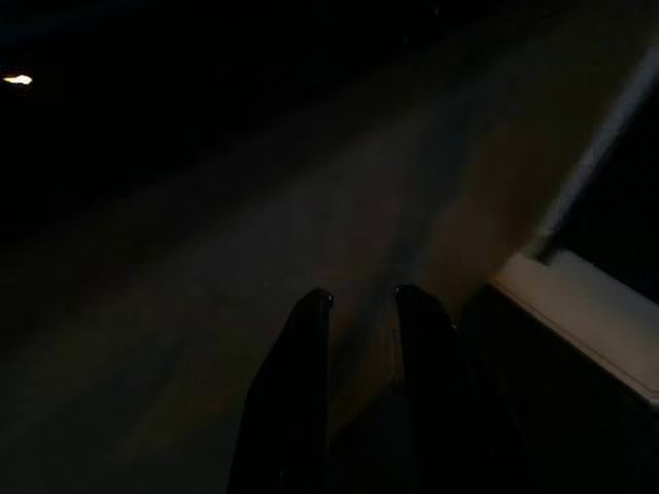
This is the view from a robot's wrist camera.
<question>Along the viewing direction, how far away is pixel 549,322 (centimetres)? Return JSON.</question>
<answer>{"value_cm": 100.9}</answer>
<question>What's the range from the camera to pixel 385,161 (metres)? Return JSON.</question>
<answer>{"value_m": 0.287}</answer>
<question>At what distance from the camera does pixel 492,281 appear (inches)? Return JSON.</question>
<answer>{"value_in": 42.4}</answer>
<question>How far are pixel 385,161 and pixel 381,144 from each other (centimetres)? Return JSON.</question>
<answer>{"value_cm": 2.0}</answer>
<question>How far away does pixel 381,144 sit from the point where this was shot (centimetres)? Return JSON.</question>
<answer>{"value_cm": 26.9}</answer>
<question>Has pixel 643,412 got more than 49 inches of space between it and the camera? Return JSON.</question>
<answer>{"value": false}</answer>
